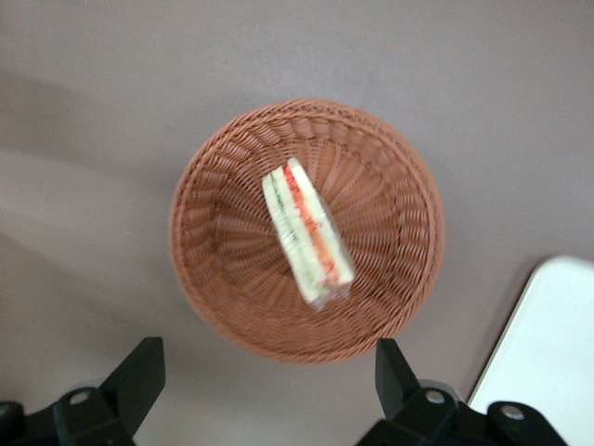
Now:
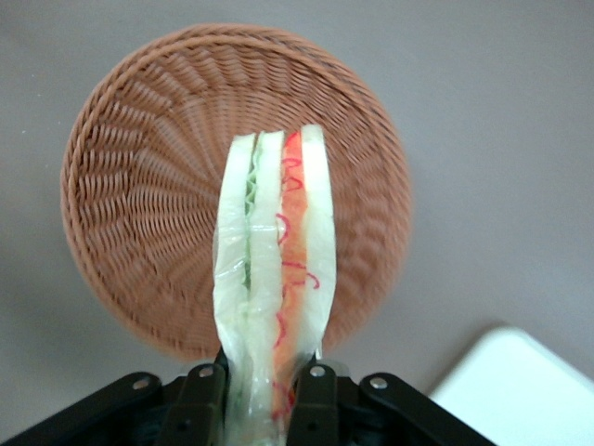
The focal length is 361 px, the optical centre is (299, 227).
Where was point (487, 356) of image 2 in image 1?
[543, 287]
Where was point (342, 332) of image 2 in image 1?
[416, 306]
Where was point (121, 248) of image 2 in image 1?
[226, 294]
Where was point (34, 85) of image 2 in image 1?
[124, 195]
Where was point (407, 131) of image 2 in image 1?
[416, 130]
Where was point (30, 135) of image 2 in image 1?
[131, 233]
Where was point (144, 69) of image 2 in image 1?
[205, 161]
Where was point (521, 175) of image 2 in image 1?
[522, 132]
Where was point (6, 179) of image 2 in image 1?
[125, 271]
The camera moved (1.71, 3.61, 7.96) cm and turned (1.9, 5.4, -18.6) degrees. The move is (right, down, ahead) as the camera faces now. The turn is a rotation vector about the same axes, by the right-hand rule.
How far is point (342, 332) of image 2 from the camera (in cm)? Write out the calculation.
In image 1: (416, 306)
Lens distortion: small
Without the rotation = (416, 306) rotated by (-1.9, -5.4, 18.6) degrees = (348, 344)
Parallax in y = 344 - 332 = 12 px
Pixels from centre = 344 - 227 = 117 px
Depth = (focal length * move down - pixels from centre * move ahead) / parallax = (361 * 3.61 - 117 * 7.96) / 12 = (1303.21 - 931.32) / 12 = 371.89 / 12 = 31.0 cm
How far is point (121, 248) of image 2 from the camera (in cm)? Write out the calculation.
In image 1: (226, 294)
Lens distortion: small
Without the rotation = (226, 294) rotated by (-1.9, -5.4, 18.6) degrees = (170, 275)
Parallax in x = 170 - 121 = 49 px
Pixels from centre = 170 - 299 = -129 px
Depth = (focal length * move right - pixels from centre * move ahead) / parallax = (361 * 1.71 - (-129) * 7.96) / 49 = (617.31 - (-1026.84)) / 49 = 1644.15 / 49 = 33.6 cm
